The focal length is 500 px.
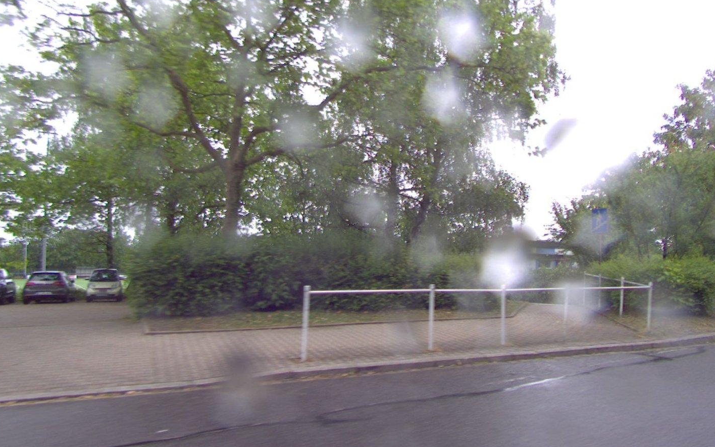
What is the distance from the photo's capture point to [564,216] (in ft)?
55.7

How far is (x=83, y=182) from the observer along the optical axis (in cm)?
1991

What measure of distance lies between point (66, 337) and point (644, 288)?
40.4ft

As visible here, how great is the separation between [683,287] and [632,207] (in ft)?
8.70

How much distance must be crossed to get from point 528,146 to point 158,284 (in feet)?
27.2

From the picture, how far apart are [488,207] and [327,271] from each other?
20.2ft

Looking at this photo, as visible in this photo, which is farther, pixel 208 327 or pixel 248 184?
pixel 248 184

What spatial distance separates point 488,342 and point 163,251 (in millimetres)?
6772

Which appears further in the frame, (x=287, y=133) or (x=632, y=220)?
(x=287, y=133)

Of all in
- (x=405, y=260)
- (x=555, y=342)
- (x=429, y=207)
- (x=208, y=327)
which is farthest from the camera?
(x=429, y=207)

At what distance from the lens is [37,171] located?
22884mm

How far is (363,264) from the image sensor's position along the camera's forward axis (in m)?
12.0

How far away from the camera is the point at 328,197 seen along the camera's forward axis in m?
19.4

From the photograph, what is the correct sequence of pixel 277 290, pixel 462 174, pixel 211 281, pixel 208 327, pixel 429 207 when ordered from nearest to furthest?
pixel 208 327
pixel 211 281
pixel 277 290
pixel 462 174
pixel 429 207

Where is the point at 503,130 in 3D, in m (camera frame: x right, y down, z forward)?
(3.54, -2.17, 12.36)

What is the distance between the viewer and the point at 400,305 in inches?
465

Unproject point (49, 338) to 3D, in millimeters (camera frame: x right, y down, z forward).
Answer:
(-5326, 1902, 8326)

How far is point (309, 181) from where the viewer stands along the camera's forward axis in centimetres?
1741

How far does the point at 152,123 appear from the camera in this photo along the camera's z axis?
1413 cm

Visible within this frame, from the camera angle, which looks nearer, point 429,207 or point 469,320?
point 469,320

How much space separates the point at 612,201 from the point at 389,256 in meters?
6.10

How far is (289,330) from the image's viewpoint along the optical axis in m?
9.32

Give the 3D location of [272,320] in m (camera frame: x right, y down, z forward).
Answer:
(-1.76, 1.93, 10.12)
